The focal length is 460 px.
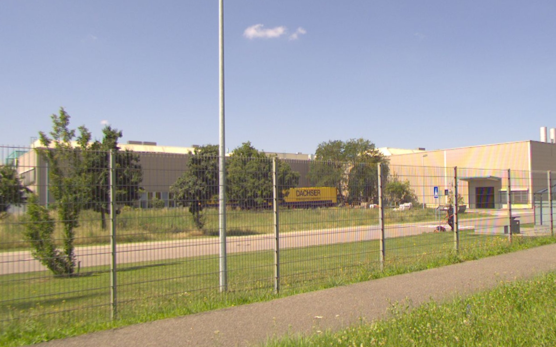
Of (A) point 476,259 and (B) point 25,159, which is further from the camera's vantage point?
(A) point 476,259

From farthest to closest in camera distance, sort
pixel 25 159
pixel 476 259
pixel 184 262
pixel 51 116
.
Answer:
pixel 184 262, pixel 51 116, pixel 476 259, pixel 25 159

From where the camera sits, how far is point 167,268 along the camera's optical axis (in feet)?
45.3

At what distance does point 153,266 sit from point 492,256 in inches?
385

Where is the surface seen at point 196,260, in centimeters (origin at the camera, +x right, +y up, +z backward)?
(-282, -292, -1632)

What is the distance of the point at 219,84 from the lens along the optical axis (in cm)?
1004

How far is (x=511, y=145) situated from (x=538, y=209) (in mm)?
66401

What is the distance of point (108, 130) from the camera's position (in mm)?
33426

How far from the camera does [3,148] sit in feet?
16.7

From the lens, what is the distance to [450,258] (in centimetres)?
923

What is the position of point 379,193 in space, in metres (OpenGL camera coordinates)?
(1.92, -0.36, -8.61)

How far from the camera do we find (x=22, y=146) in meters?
5.25

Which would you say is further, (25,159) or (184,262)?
(184,262)

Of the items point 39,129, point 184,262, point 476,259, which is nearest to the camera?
point 476,259

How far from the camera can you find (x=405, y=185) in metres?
9.19

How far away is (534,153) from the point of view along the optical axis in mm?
69401

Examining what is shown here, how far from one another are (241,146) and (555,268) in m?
55.1

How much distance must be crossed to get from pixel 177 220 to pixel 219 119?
30.6 metres

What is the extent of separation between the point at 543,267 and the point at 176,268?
9.79 meters

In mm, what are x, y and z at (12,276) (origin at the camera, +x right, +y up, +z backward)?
(-7876, -2958, -14185)

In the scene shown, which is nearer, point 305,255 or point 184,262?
point 184,262

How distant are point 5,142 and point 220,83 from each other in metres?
5.43

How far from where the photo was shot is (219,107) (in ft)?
32.7
